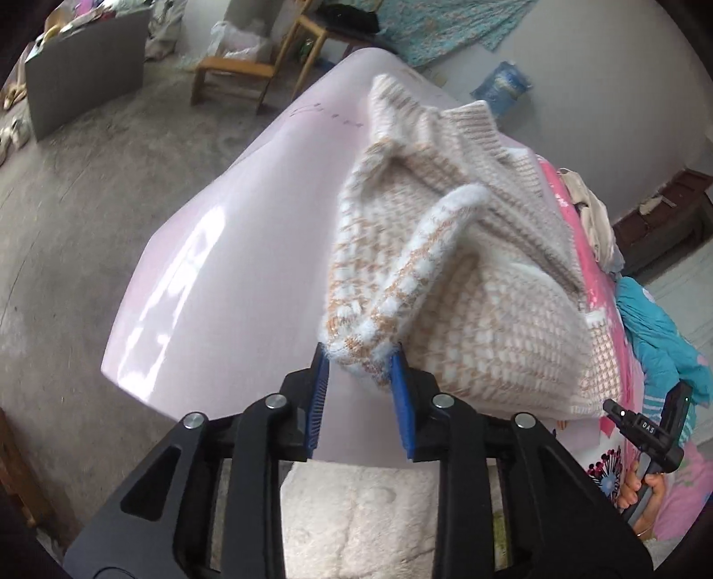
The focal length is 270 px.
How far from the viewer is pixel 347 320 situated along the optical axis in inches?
4.64

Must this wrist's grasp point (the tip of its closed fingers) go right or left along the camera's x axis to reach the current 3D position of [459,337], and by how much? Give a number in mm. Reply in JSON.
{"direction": "right", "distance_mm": 57}

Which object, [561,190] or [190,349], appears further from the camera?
[561,190]

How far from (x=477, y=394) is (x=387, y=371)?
0.06m

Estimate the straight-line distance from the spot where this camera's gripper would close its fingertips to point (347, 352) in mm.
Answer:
23

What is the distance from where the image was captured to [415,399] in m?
0.08

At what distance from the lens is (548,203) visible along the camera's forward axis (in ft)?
1.61

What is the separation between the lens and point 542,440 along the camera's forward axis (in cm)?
5.3

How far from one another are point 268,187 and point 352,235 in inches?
2.75

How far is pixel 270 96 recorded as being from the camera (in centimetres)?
95.4

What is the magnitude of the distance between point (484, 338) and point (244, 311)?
0.431 ft

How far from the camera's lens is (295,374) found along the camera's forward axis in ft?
0.30

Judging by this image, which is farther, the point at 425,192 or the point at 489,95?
the point at 489,95

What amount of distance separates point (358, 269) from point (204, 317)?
8.3 cm

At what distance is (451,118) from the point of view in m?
0.38

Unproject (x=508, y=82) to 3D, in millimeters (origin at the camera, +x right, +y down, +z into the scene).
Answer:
(974, -1301, 1172)

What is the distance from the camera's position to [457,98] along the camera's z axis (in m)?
1.52

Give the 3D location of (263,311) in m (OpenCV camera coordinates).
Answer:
(-0.048, 0.014, 0.134)

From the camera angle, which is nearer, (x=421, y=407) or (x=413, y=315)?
(x=421, y=407)

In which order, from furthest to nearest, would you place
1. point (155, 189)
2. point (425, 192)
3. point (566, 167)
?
point (566, 167), point (155, 189), point (425, 192)

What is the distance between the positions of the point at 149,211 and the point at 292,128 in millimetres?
602

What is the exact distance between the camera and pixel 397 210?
0.18 m

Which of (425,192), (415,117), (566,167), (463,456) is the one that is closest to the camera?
(463,456)

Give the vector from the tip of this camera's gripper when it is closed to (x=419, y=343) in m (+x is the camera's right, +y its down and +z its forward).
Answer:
(0.032, -0.005, 0.003)

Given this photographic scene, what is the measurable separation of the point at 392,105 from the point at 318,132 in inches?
4.66

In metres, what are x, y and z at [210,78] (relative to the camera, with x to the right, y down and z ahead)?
(-0.599, -0.848, 0.753)

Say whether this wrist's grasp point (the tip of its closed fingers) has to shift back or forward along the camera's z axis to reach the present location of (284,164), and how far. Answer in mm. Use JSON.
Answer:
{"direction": "forward", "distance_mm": 53}
